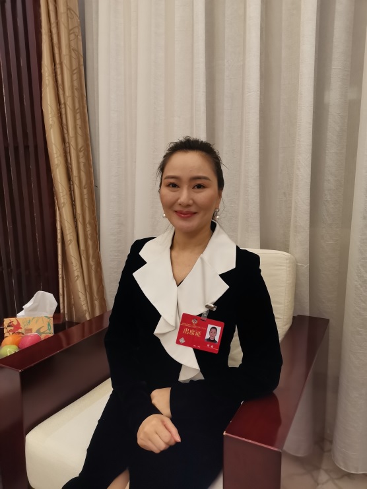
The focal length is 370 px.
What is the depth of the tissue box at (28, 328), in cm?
140.6
